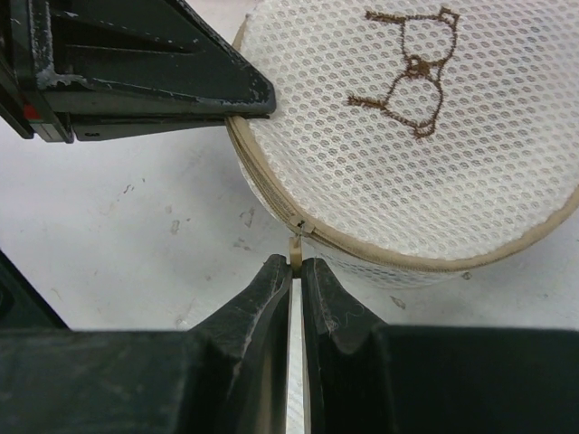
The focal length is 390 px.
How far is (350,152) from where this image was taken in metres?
0.15

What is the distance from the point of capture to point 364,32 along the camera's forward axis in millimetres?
158

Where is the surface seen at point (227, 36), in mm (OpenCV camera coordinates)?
(-56, -166, 362)

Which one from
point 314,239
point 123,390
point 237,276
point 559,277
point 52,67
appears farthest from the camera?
point 237,276

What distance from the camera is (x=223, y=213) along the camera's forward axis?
0.30 m

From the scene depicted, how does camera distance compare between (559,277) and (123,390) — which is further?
(559,277)

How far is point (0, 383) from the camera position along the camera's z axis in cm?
3.2

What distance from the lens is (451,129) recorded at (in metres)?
0.15

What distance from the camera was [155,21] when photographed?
0.468 ft

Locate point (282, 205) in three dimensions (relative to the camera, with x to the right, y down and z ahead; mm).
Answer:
(-2, -4, 146)

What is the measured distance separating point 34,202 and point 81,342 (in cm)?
38.8

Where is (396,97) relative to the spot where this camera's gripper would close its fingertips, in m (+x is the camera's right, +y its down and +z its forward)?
(0.040, -0.065, 0.003)

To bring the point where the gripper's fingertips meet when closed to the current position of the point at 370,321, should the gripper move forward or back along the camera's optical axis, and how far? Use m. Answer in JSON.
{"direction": "back", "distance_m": 0.065}

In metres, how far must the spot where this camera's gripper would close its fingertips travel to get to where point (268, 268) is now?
0.02

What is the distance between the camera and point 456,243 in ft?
0.46

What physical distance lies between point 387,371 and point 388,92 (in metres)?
0.14

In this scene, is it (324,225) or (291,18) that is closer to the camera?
(324,225)

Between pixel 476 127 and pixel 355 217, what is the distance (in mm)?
59

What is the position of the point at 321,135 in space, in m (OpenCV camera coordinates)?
(0.013, -0.032, 0.153)

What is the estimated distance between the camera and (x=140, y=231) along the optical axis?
31.5cm

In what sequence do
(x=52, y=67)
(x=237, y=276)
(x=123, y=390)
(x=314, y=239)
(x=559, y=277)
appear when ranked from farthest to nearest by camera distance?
(x=237, y=276) > (x=559, y=277) > (x=314, y=239) > (x=52, y=67) > (x=123, y=390)

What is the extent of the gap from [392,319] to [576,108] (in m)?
0.15

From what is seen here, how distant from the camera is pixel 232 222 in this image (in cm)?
29.5

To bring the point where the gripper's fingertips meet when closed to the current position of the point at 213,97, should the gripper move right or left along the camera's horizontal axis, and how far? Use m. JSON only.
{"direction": "left", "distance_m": 0.031}

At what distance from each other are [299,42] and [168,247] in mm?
196

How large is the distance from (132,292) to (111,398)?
0.29 meters

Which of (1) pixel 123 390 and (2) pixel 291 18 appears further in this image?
(2) pixel 291 18
